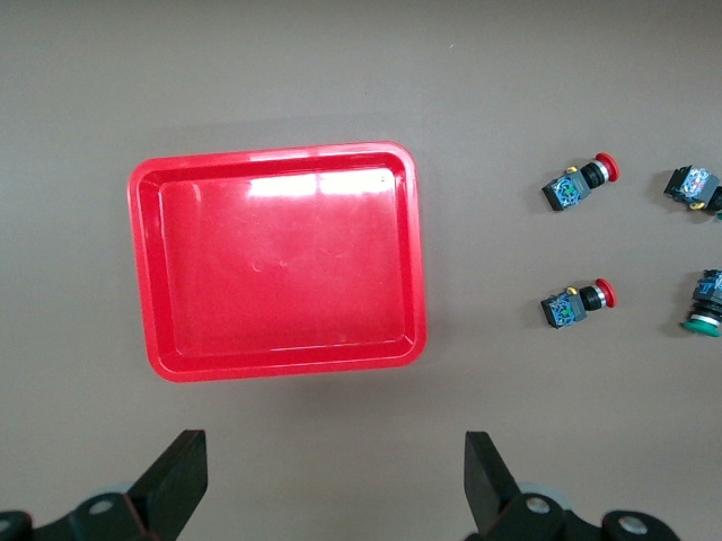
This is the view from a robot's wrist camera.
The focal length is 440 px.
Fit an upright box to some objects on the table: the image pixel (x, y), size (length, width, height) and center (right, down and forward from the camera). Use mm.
- red plastic tray: [299, 260], [329, 260, 34], [-95, -7, 523] mm

